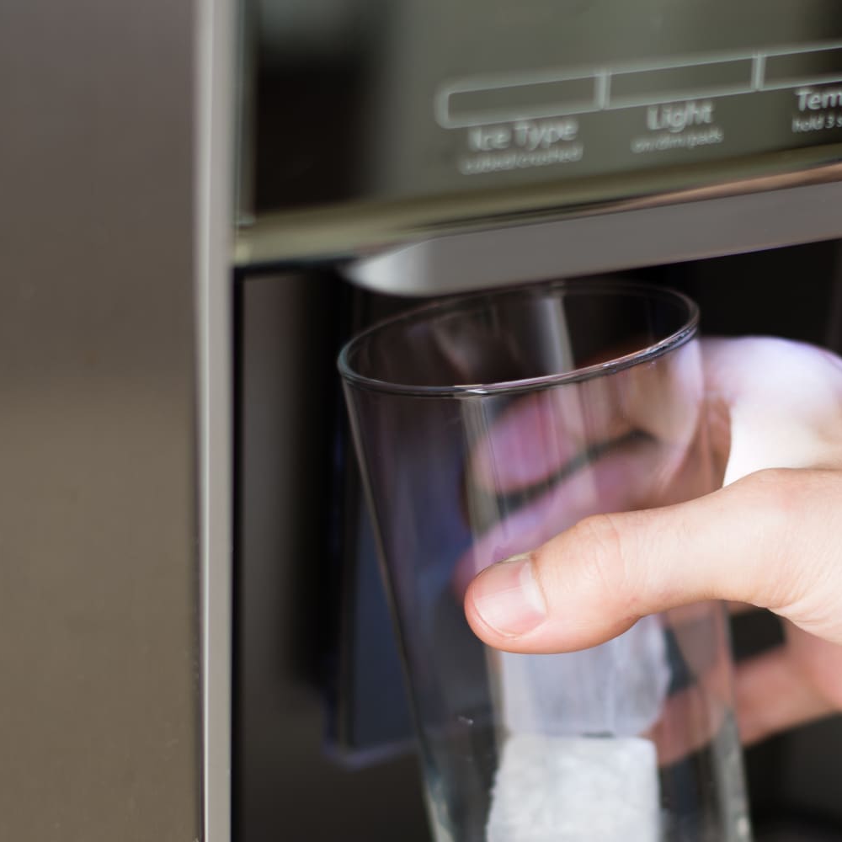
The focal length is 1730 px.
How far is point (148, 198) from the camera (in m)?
0.27
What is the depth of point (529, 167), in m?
0.28
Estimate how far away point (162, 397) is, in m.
0.28
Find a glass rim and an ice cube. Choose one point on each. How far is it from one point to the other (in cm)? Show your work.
Glass rim: pixel (523, 383), depth ≈ 33.4 cm
Ice cube: pixel (588, 687), depth ≈ 38.0 cm
Difference across the image ≈ 6.7 cm
Depth difference = 38.0 - 33.4 = 4.6 cm
Straight-line distance = √(difference across the image² + depth difference²) = √(6.7² + 4.6²) = 8.1 cm
